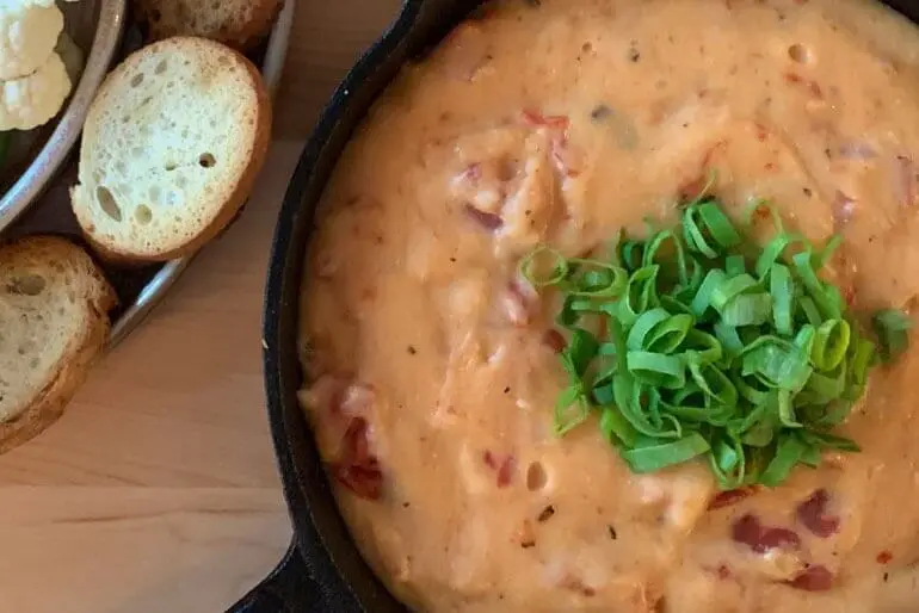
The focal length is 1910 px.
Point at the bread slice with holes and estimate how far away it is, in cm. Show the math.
Pixel: (171, 149)
Opposite edges: (109, 257), (226, 47)
Apparent span = √((226 − 109)² + (257 − 47)²) = 240 px
Real span ≈ 6.8 cm
Depth = focal length × real span / apparent span = 1910 × 6.8 / 240 = 54.1 cm
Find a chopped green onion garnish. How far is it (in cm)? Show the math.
Pixel: (710, 348)
Opposite edges: (520, 270), (864, 377)
Apparent span = √((864 − 520)² + (377 − 270)²) = 360 px
Real span ≈ 9.4 cm
Depth = focal length × real span / apparent span = 1910 × 9.4 / 360 = 49.9 cm
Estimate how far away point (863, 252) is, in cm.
51.3
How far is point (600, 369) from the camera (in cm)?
51.1
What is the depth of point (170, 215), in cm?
54.3
